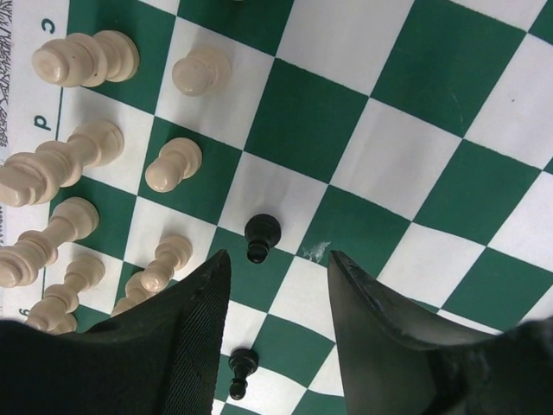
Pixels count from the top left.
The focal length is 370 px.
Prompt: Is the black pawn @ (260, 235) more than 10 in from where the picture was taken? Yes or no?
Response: No.

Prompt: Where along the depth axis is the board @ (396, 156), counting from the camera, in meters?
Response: 0.143

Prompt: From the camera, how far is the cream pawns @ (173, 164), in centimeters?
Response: 13.3

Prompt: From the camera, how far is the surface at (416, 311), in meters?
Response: 0.083

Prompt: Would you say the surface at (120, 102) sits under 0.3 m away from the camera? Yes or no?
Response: Yes.

